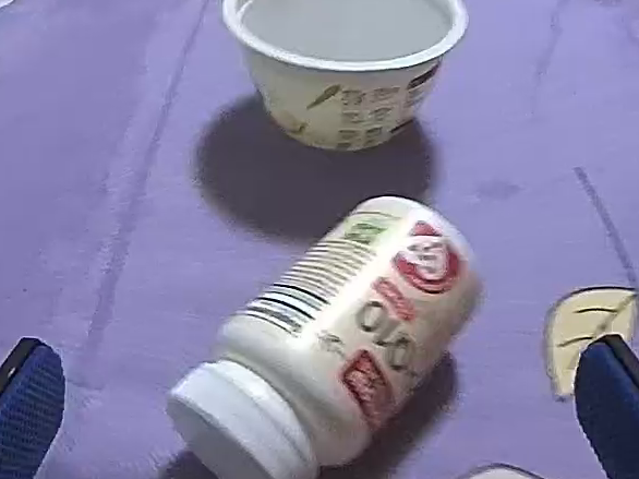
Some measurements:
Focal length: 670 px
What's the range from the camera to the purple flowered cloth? 23.9 centimeters
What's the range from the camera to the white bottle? 15.0 centimeters
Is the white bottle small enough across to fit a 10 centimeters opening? yes
